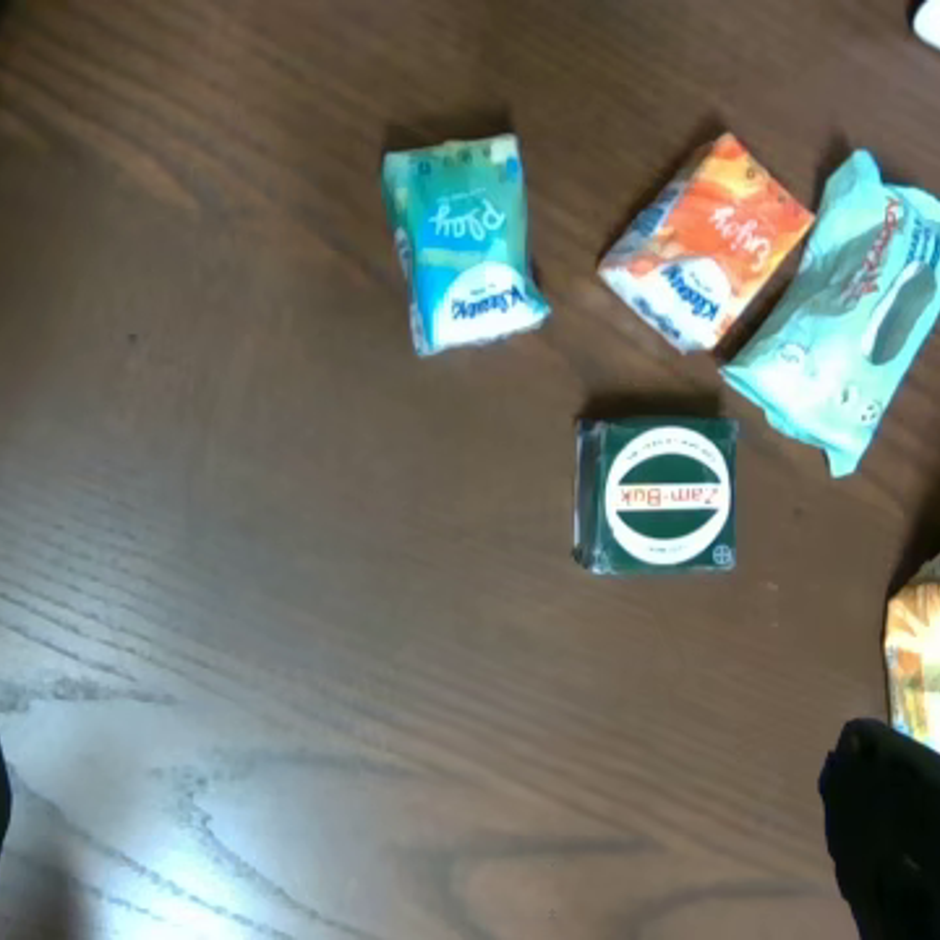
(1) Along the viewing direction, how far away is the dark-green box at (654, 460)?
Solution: It's roughly 34.0 centimeters from the lens.
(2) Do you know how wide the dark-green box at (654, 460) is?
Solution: About 6.6 centimeters across.
